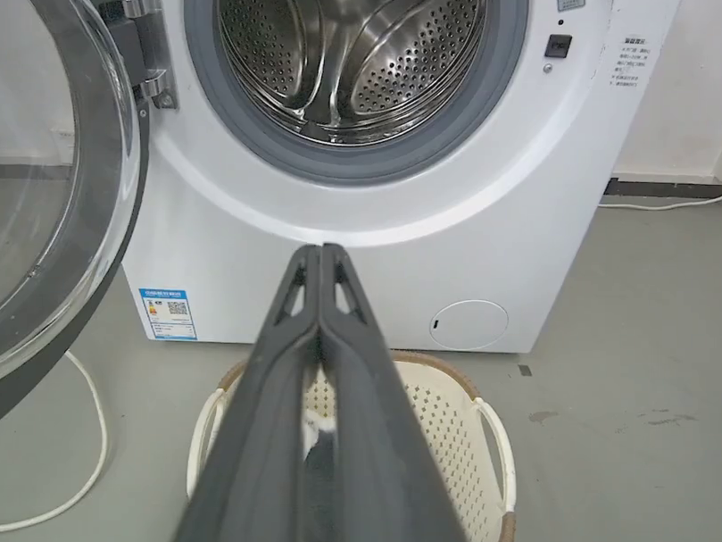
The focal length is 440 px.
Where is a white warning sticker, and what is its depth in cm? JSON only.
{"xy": [631, 67], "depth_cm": 41.8}
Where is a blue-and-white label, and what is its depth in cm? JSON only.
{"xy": [167, 302], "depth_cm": 63.5}
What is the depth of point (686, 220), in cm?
102.7
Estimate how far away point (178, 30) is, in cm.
43.7
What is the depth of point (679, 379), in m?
0.673
